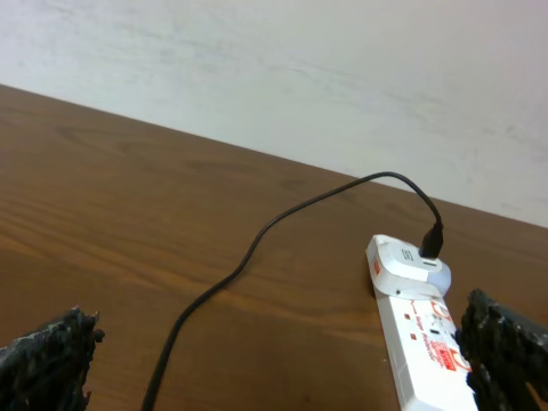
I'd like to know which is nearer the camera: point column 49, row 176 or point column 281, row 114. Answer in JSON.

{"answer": "point column 49, row 176"}

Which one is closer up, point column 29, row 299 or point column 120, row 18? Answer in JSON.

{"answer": "point column 29, row 299"}

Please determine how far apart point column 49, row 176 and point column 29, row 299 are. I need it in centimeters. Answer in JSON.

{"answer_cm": 19.0}

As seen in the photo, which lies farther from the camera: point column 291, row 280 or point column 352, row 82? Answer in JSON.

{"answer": "point column 352, row 82"}

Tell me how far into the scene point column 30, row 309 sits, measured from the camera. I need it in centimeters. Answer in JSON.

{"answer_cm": 27.0}

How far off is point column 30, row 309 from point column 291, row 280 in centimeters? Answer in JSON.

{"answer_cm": 22.0}

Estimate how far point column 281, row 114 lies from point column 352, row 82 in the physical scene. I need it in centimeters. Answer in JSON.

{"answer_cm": 11.7}

